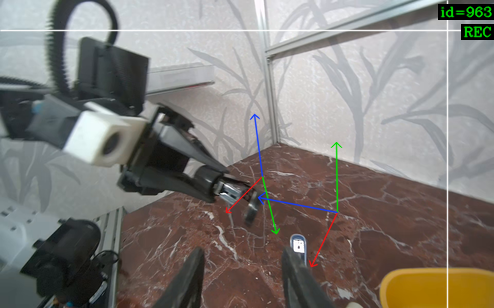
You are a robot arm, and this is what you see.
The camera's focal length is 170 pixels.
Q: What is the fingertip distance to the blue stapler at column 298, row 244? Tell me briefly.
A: The blue stapler at column 298, row 244 sits 26.7cm from the gripper's fingertips.
